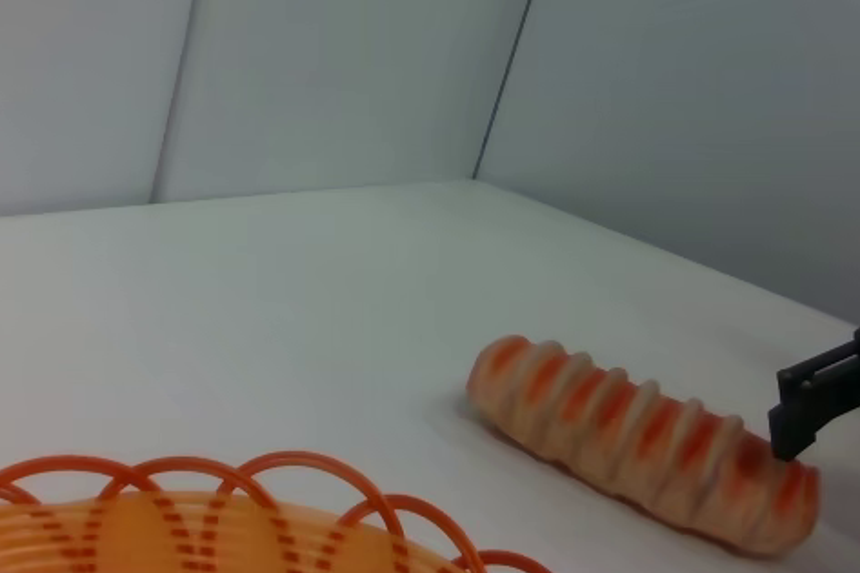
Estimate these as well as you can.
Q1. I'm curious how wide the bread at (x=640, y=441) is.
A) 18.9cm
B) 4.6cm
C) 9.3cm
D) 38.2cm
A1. B) 4.6cm

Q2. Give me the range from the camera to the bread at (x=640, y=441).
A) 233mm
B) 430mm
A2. B) 430mm

